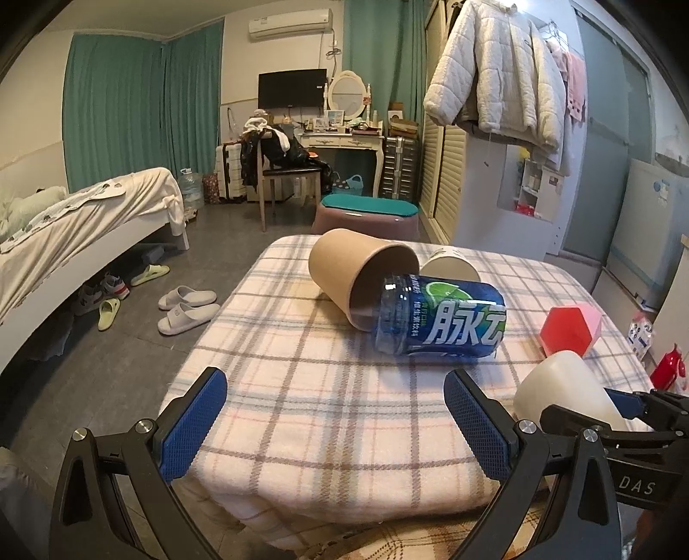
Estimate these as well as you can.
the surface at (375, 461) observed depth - 0.15 meters
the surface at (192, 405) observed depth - 0.08 meters
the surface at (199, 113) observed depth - 2.38 meters
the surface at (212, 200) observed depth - 2.58 meters
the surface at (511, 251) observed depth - 1.18 meters
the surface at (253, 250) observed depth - 1.59 meters
